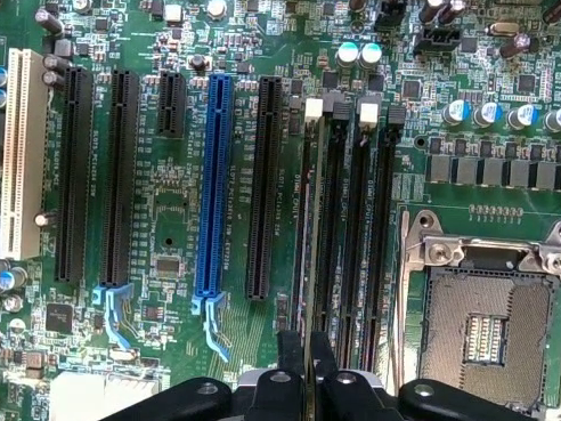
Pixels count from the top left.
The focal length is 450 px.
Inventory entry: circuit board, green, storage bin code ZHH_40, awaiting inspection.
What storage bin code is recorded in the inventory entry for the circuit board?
The recorded storage bin code is ZHH_40.
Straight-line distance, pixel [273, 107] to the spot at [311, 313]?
Roughly 8.5 cm
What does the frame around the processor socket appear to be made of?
The frame appears to be made of metal.
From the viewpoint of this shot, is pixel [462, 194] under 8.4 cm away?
No
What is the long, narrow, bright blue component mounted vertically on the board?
It is an expansion card slot.
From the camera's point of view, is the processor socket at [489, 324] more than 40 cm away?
No
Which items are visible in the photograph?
The photograph shows a green circuit board with expansion slots, memory slots, a processor socket, capacitors and a black gripper.
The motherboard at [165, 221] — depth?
Roughly 19.1 cm
